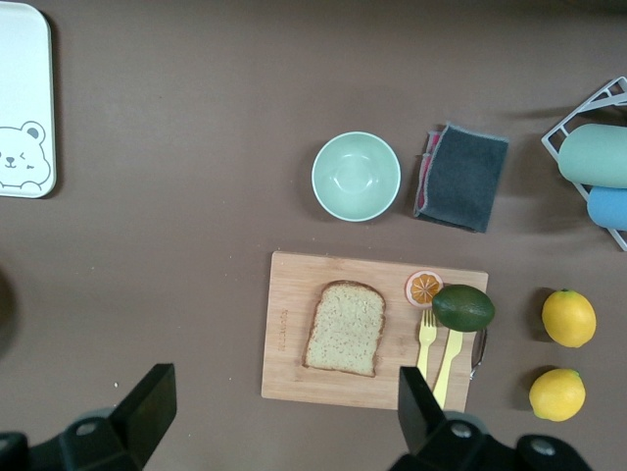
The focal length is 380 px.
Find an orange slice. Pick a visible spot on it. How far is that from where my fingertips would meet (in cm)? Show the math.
Where the fingertips would meet: at (290, 375), depth: about 16.4 cm
Orange slice: at (423, 285), depth: about 57.1 cm
Ahead = object depth - fingertip depth = 57.1 - 16.4 = 40.7 cm
Right of the fingertips: about 17.3 cm
Down from the fingertips: about 1.2 cm
Straight-line distance = sqrt(ahead^2 + right^2 + down^2) = sqrt(40.7^2 + 17.3^2 + 1.2^2) = 44.2 cm
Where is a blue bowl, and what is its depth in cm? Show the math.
Pixel: (356, 172)
Edge pixels: (356, 131), (356, 221)
Apparent span = 221 - 131 = 90 px
Physical span: about 12.2 cm
Distance from the camera = focal length * physical span / apparent span = 380 * 12.2 / 90 = 51.5 cm
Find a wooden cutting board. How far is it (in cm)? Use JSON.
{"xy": [299, 277], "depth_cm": 57.5}
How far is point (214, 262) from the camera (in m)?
0.585
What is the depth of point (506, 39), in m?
0.534
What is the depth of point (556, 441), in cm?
9.7
